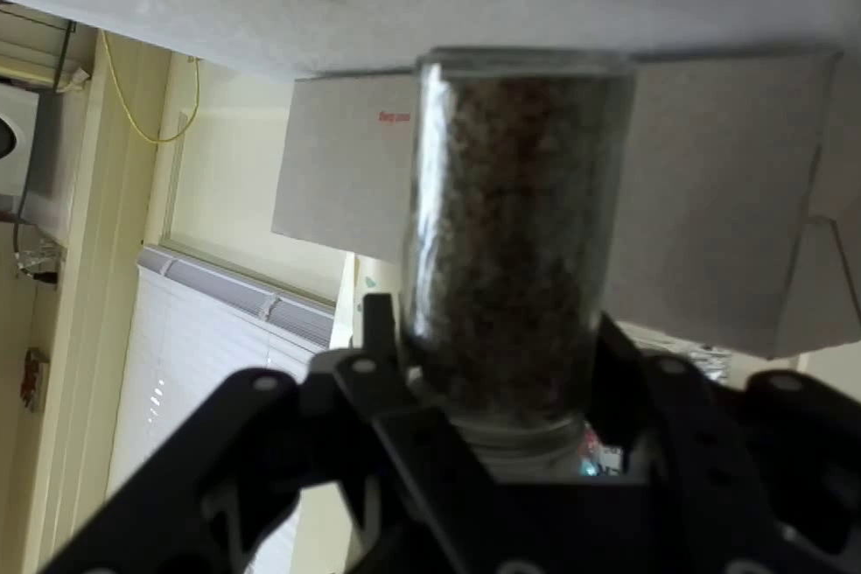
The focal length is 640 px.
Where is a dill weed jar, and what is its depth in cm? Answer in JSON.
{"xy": [522, 108], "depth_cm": 11.3}
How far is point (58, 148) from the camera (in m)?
1.50
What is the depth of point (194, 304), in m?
1.14
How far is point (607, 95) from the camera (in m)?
0.11
